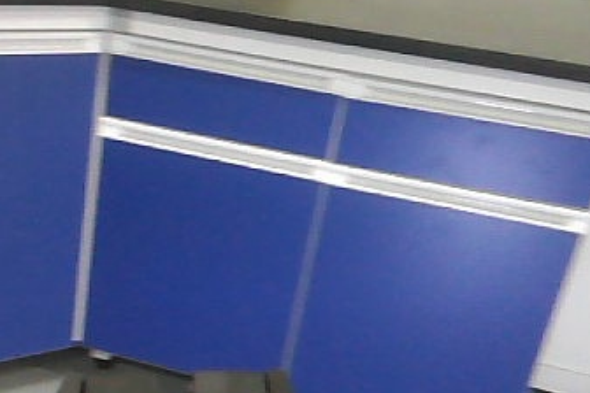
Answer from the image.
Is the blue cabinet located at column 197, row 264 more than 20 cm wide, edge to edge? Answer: Yes
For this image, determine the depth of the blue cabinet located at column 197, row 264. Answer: Around 152.0 cm
